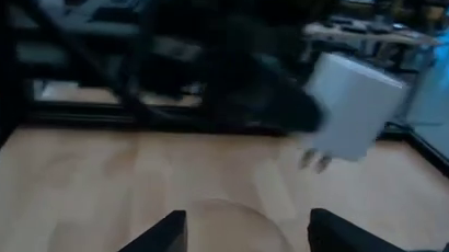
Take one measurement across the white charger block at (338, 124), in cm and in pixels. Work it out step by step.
True span ≈ 4.6 cm
Edges: (323, 156), (368, 66)
Apparent span = √((368 − 323)² + (156 − 66)²) = 101 px
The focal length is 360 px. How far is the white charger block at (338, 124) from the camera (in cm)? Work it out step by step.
Distance from the camera = focal length × true span / apparent span = 360 × 4.6 / 101 = 16.4 cm
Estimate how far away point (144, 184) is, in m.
0.491
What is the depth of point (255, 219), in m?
0.456
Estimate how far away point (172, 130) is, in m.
0.629
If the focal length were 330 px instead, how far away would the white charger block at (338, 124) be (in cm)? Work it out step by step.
Distance from the camera = focal length × true span / apparent span = 330 × 4.6 / 101 = 15.0 cm
